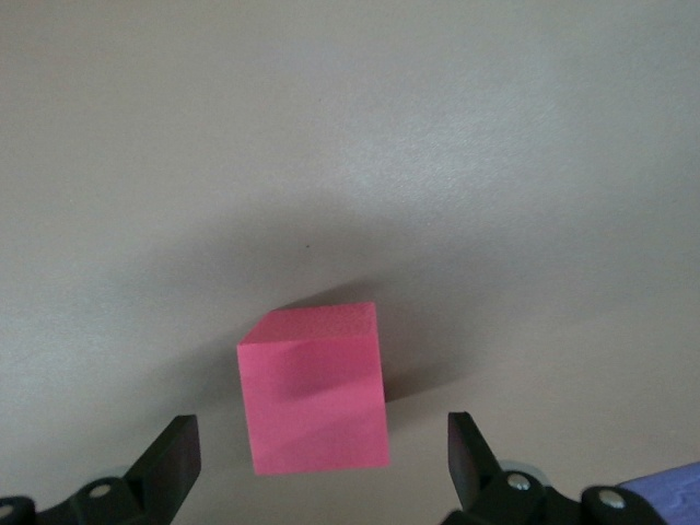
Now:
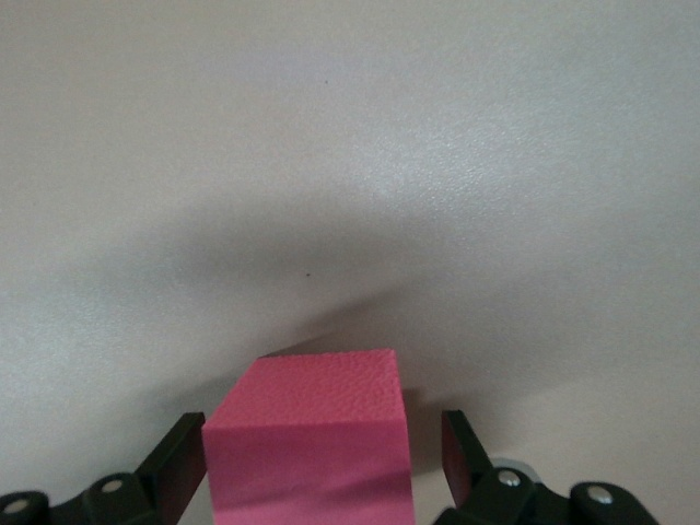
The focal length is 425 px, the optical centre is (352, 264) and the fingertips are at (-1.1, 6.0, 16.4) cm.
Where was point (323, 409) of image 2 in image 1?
[319, 333]
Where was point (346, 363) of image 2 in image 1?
[337, 310]
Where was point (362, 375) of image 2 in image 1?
[348, 316]
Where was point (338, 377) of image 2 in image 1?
[331, 318]
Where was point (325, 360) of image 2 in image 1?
[321, 310]
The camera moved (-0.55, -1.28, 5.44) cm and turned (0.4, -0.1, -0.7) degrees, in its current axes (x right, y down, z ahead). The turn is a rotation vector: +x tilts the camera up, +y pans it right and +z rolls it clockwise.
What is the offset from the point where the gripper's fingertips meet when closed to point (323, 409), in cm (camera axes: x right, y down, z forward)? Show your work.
Same point in image 1: (319, 333)
Lens distortion: small
Without the rotation = (319, 333) rotated by (-0.4, 0.1, 0.7) degrees = (319, 336)
Disparity in y = 336 - 409 = -73 px
Pixels from centre = 336 - 264 = 72 px
Depth = (focal length * move down - pixels from centre * move ahead) / disparity = (425 * (-1.28) - 72 * 5.44) / (-73) = (-544 - 391.68) / (-73) = -935.68 / (-73) = 12.8 cm
Right of the camera = (x - centre x) * depth / focal length = (323 - 352) * 12.8 / 425 = -0.9 cm
Down from the camera = (y - centre y) * depth / focal length = (409 - 264) * 12.8 / 425 = 4.4 cm
Offset = (right, down, depth) - fingertips = (-0.9, 4.4, 12.8) - (-1.1, 6.0, 16.4) = (0.2, -1.6, -3.6) cm
If I closed now, would that point be between the fingertips? no
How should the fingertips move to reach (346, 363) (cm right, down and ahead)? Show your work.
Same point in image 1: (337, 310)
Lens distortion: small
Without the rotation = (337, 310) rotated by (-0.4, 0.1, 0.7) degrees = (337, 313)
Disparity in y = 313 - 363 = -50 px
Pixels from centre = 313 - 264 = 49 px
Depth = (focal length * move down - pixels from centre * move ahead) / disparity = (425 * (-1.28) - 49 * 5.44) / (-50) = (-544 - 266.56) / (-50) = -810.56 / (-50) = 16.2 cm
Right of the camera = (x - centre x) * depth / focal length = (346 - 352) * 16.2 / 425 = -0.2 cm
Down from the camera = (y - centre y) * depth / focal length = (363 - 264) * 16.2 / 425 = 3.8 cm
Offset = (right, down, depth) - fingertips = (-0.2, 3.8, 16.2) - (-1.1, 6.0, 16.4) = (0.9, -2.2, -0.2) cm
If I closed now, would that point be between the fingertips? no
